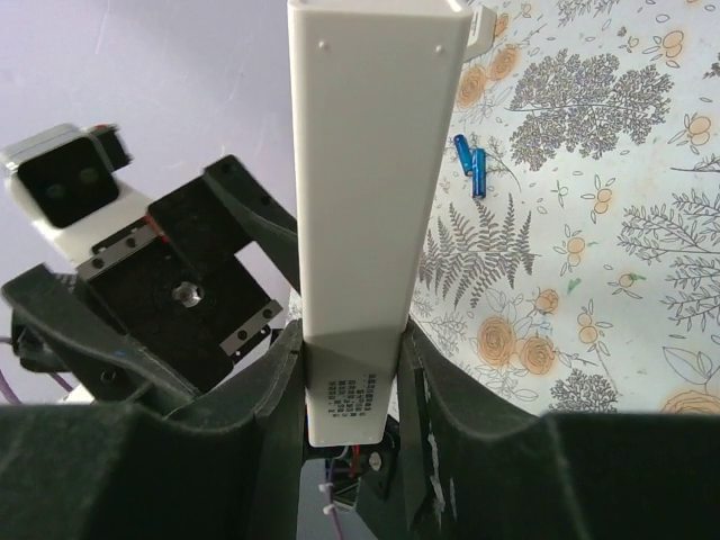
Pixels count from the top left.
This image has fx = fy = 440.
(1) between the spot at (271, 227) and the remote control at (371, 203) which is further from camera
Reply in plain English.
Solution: That would be the spot at (271, 227).
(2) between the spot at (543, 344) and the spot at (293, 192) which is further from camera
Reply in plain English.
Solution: That would be the spot at (293, 192).
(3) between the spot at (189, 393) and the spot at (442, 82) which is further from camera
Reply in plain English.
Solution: That would be the spot at (189, 393).
